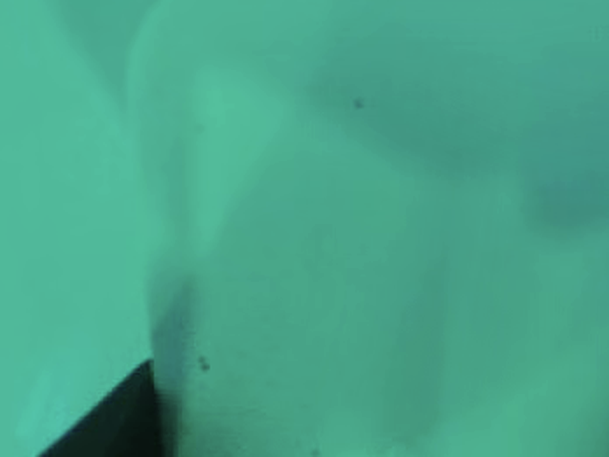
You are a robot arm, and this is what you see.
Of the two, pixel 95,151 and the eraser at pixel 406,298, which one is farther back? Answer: pixel 95,151
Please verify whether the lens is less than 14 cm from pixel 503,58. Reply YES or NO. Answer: YES
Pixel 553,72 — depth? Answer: around 9.0 cm
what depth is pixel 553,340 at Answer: around 9.8 cm
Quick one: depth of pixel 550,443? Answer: around 10.2 cm
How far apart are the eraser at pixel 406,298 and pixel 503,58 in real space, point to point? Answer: around 2.9 cm
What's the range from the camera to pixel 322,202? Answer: around 9.7 cm
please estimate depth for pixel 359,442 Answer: around 10.5 cm
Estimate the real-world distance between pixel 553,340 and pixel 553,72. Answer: around 3.1 cm
